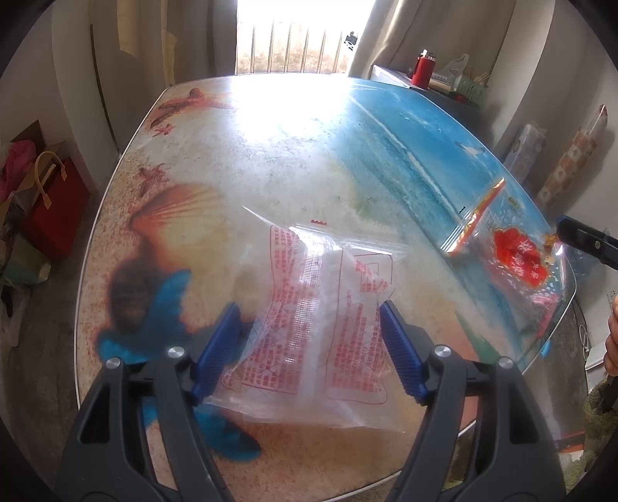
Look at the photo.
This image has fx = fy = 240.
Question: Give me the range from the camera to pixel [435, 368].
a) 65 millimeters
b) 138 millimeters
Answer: a)

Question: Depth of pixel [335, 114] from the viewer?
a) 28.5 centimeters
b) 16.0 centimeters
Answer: a)

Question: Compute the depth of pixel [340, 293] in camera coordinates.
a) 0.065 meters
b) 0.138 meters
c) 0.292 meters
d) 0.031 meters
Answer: b)

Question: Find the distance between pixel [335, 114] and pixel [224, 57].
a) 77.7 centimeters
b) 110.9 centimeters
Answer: a)

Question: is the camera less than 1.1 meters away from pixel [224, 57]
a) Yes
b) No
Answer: a)

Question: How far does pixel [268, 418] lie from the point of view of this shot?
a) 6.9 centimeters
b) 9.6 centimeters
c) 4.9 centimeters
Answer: b)

